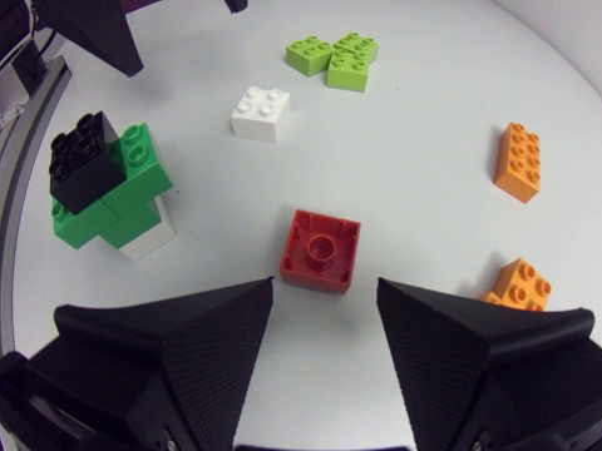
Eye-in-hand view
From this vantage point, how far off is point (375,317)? 13.5cm
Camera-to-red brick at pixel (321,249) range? 13.4cm
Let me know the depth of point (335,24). 26.8cm
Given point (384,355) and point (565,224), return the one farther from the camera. Point (565,224)
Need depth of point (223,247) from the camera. 15.2cm
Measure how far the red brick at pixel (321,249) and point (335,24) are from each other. 27.8cm
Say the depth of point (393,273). 14.5cm
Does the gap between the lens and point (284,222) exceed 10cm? Yep
